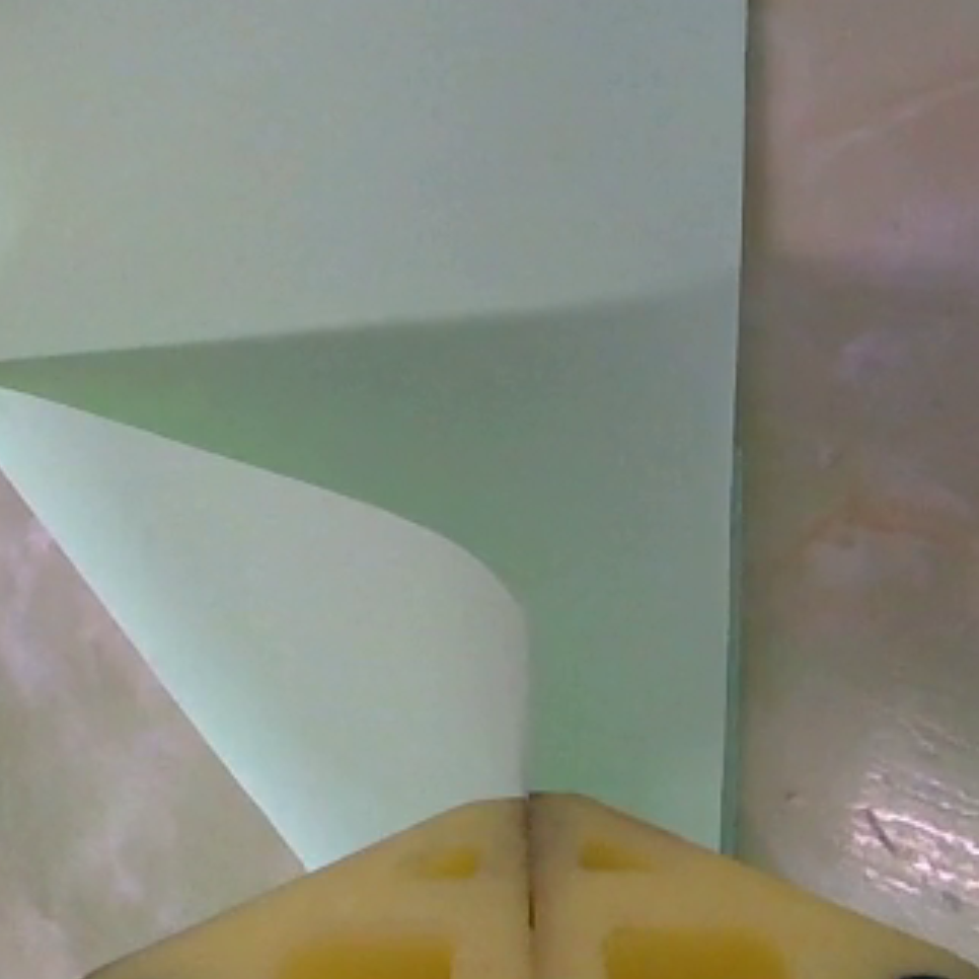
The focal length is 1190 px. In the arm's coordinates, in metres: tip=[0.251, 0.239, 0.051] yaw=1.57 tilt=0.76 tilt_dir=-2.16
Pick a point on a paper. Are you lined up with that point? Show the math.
Paper: pixel (351, 62)
Where the gripper would land if lowered vertically: (759, 729)
Offset right in the picture ≈ -0.042 m
Offset up in the picture ≈ 0.073 m
Picture right, in the arm's axes = (cos(yaw), sin(yaw)) = (cos(1.57), sin(1.57)) = (0.001, 1.000)
Picture up, in the arm's axes = (-sin(yaw), cos(yaw)) = (-1.000, 0.001)
Move = offset right × picture right + offset up × picture up = -0.042 × (0.001, 1.000) + 0.073 × (-1.000, 0.001) = (-0.073, -0.042) m
Target = tip + move = (0.251, 0.239) + (-0.073, -0.042) = (0.178, 0.197) m
Length of the move = √((-0.073)² + (-0.042)²) = 0.084 m
Lined up (within 0.02 m)? 0.084 ≥ 0.02, so no
